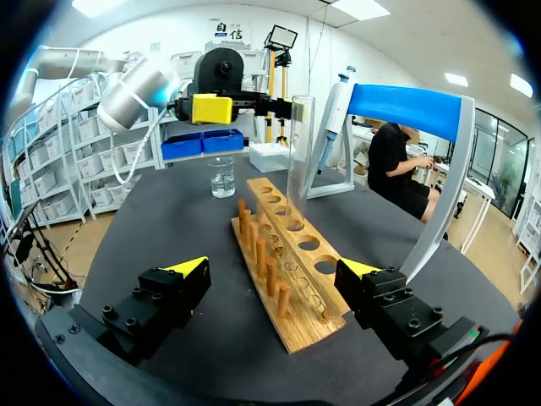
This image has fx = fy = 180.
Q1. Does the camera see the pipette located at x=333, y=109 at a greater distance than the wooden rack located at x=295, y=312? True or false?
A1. true

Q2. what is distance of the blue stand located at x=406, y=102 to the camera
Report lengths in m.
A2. roughly 0.181 m

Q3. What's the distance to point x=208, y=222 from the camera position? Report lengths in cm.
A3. roughly 32.7 cm

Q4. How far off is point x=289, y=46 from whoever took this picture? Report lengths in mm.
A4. roughly 1292 mm

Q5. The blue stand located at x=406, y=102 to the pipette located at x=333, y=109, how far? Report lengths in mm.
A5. roughly 137 mm

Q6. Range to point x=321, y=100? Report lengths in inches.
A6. roughly 95.6 in

